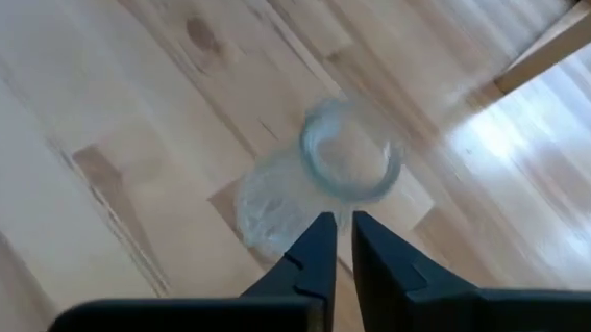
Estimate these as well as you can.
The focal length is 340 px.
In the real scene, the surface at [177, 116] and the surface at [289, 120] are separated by 2.9 inches, point to point.
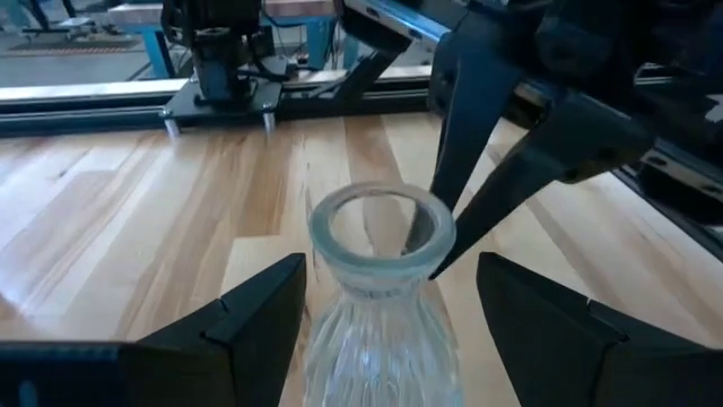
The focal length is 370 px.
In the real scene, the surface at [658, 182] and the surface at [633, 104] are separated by 2.0 inches, point to point.
